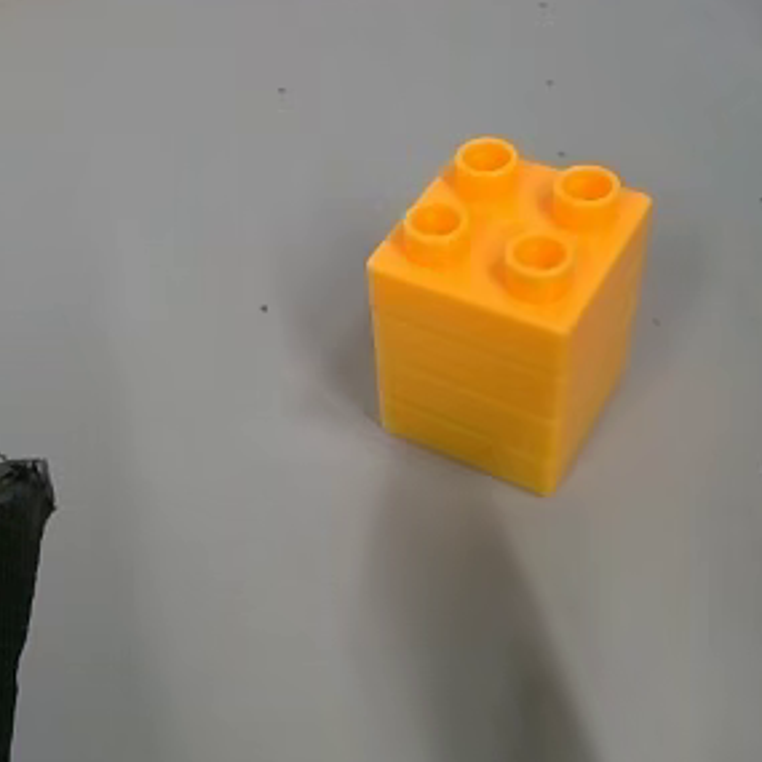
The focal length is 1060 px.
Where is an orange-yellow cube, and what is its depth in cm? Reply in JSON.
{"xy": [509, 279], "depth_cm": 13.9}
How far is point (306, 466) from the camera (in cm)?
16.8
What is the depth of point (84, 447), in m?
0.174
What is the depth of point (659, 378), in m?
0.174
